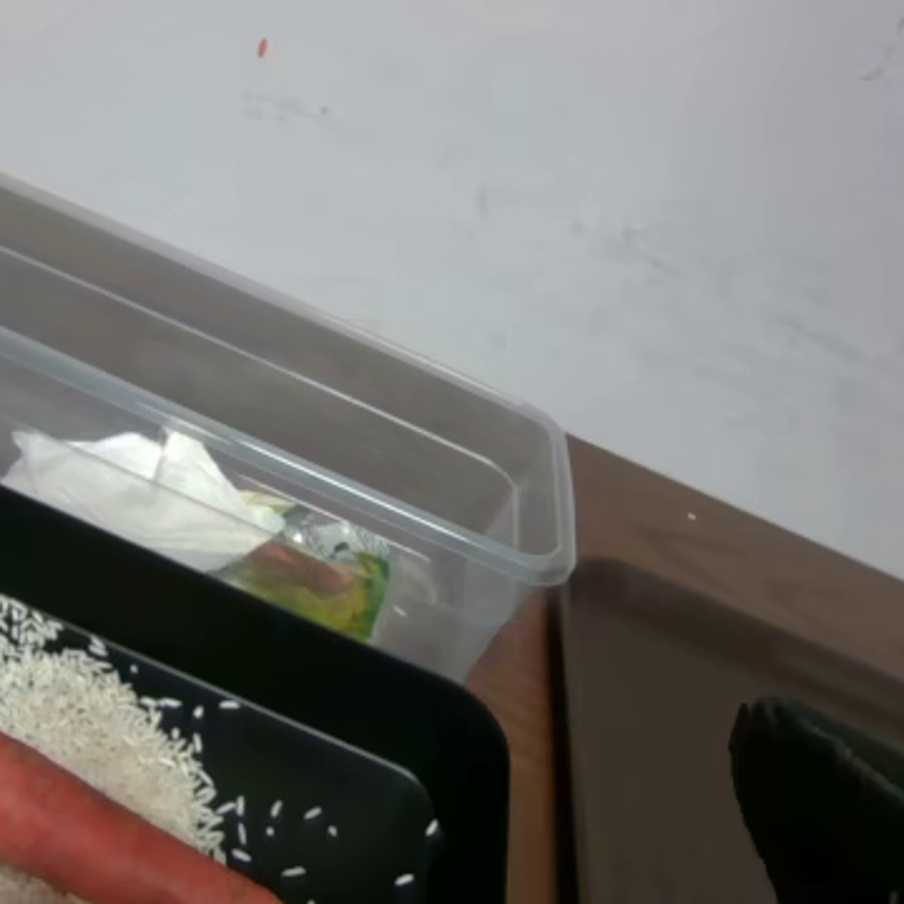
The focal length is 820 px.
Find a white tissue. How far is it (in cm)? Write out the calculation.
Location: (149, 488)
Endpoints: (31, 432), (270, 538)
Apparent size = √((270 − 31)² + (538 − 432)²) = 261 px
Real size ≈ 9.7 cm
Depth = focal length × real size ÷ apparent size = 820 × 9.7 ÷ 261 = 30.5 cm
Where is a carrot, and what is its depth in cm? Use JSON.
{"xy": [41, 824], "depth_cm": 21.2}
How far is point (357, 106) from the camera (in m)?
0.55
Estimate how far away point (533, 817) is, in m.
0.31
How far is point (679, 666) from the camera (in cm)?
42.2
